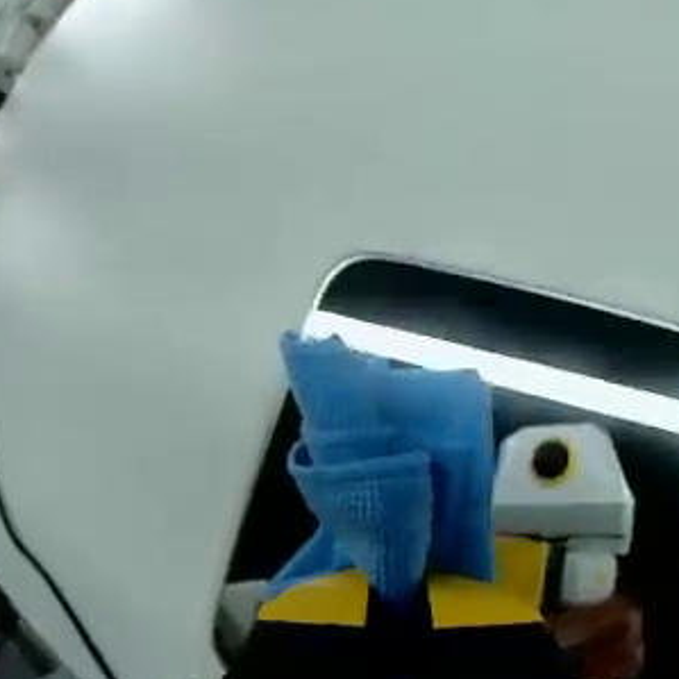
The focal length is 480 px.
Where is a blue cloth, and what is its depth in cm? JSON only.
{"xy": [391, 462], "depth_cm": 9.7}
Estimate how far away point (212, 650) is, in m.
0.151
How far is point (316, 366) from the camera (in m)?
0.106
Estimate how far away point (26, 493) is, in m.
0.211
